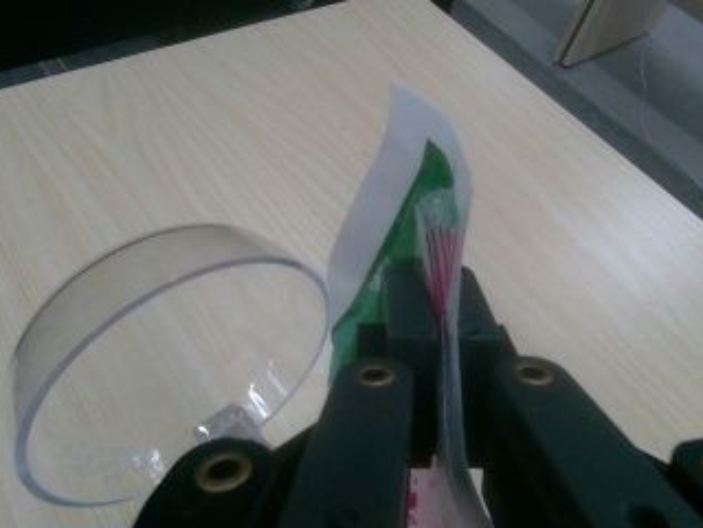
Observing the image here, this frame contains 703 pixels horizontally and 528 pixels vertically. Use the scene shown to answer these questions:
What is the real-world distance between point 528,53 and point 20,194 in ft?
4.952

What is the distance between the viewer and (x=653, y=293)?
334 mm

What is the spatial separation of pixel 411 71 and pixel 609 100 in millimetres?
1240

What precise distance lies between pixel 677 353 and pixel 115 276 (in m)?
0.347

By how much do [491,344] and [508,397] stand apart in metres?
0.013

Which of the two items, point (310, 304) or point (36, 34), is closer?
point (310, 304)

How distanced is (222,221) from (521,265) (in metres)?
0.210

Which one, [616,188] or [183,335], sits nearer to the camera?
[183,335]

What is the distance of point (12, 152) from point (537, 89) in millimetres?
435

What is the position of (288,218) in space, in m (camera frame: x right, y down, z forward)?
(-0.043, -0.031, 0.334)

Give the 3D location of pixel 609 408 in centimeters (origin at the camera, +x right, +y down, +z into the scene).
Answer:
(15.9, 8.9, 28.4)

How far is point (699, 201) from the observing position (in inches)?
47.89

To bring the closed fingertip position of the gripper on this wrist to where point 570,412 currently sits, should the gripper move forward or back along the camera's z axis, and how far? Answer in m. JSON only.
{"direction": "back", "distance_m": 0.051}

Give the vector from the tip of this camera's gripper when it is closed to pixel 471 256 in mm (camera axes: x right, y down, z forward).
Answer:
(70, -12, 223)

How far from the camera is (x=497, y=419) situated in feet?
0.218

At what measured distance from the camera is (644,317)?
1.058 feet

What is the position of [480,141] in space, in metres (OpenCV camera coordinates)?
(0.109, -0.103, 0.399)

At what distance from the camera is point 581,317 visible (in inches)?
12.46

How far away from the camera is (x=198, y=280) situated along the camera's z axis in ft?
0.987

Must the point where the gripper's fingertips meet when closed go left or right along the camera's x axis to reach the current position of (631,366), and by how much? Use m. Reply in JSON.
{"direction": "right", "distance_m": 0.168}

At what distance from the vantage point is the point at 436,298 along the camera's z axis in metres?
0.089

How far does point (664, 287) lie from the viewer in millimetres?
339

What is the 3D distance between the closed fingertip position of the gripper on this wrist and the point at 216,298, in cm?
20.9

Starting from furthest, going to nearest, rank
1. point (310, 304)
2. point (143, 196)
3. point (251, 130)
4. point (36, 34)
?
point (36, 34), point (251, 130), point (143, 196), point (310, 304)

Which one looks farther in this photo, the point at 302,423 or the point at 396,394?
the point at 302,423

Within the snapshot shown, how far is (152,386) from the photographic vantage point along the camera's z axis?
0.865ft

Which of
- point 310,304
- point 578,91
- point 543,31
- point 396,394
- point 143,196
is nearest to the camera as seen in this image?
point 396,394
